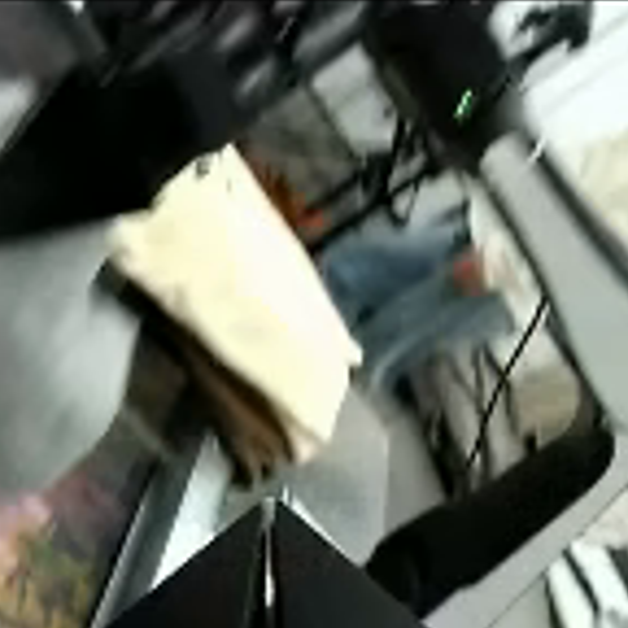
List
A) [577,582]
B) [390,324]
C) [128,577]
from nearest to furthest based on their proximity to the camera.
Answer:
[128,577] < [577,582] < [390,324]

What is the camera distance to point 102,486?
0.756 meters

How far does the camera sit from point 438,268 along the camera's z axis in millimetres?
2440

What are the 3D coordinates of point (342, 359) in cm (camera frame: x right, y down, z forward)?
(2.8, 4.6, 104.5)

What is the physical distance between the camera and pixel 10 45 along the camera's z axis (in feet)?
3.135

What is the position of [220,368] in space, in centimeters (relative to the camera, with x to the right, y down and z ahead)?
(-8.4, 4.9, 93.1)

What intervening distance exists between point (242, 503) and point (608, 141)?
66.31 inches

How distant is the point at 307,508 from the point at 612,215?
1.407m

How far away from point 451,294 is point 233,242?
1538mm

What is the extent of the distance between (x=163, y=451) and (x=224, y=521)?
86 mm

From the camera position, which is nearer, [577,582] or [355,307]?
[577,582]

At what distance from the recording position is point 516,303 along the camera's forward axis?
234.3 cm

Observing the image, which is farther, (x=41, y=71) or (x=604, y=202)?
(x=604, y=202)

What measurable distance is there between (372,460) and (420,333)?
1230 millimetres

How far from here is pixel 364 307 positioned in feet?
8.321

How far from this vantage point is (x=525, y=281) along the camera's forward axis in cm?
231.7

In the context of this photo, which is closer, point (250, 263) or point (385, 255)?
point (250, 263)

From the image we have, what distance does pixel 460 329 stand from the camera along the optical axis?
242.7 centimetres

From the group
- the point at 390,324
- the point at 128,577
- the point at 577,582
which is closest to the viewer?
the point at 128,577

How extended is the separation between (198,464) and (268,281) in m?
0.180

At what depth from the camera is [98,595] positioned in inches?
27.16

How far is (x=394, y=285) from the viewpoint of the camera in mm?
2490

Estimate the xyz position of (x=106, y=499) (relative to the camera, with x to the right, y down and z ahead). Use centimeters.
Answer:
(-15.1, 13.5, 75.3)
